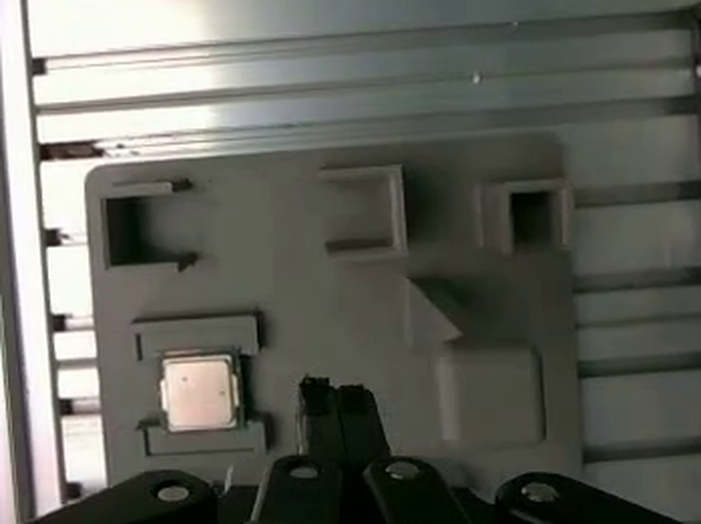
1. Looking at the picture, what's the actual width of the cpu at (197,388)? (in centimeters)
3.4 centimeters
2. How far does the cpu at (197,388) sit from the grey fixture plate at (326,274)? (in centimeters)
7.6 centimeters
